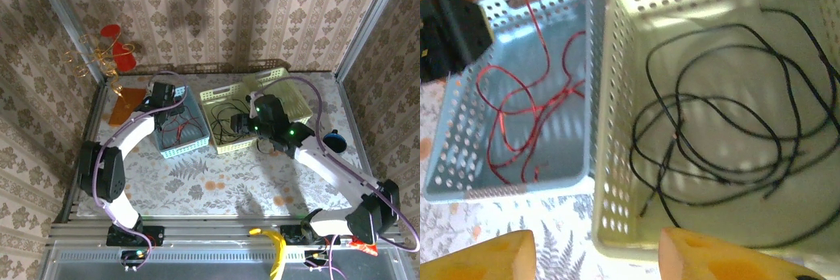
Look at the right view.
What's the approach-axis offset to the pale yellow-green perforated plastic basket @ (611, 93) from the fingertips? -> 8.9 in
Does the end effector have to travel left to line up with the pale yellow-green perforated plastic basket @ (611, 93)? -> nope
